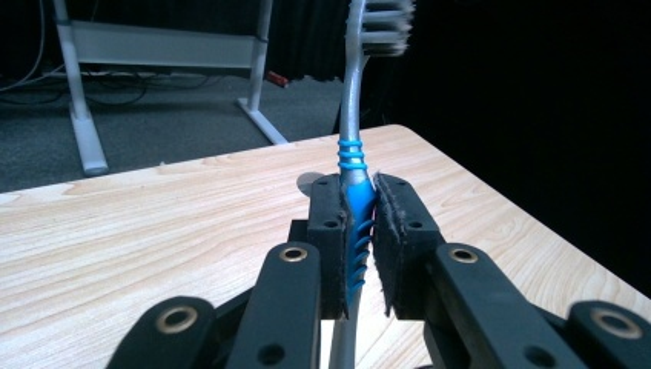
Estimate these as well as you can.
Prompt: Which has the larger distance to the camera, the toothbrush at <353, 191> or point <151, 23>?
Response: point <151, 23>

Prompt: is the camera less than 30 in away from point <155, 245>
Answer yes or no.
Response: yes

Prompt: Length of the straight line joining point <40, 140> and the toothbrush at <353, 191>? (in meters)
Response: 1.517 m

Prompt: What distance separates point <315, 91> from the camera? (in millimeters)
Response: 2139 mm

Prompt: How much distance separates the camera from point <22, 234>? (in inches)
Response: 9.4 in

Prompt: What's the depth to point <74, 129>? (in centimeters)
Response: 124.9 cm

